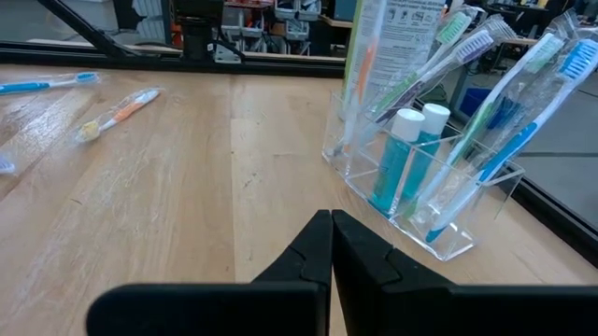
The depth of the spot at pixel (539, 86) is 224 millimetres.
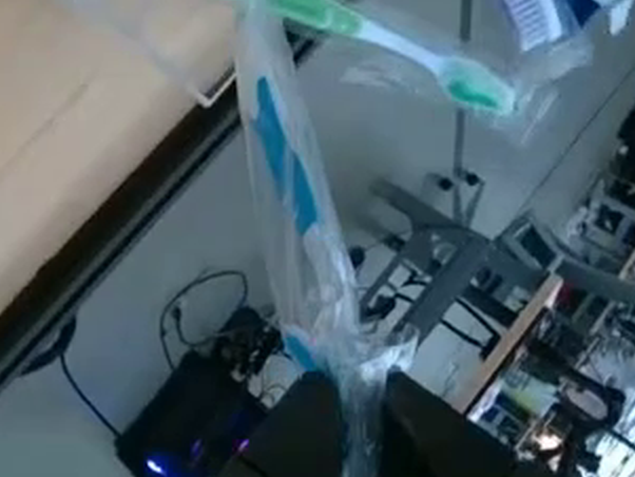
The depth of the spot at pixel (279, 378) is 2757 millimetres.
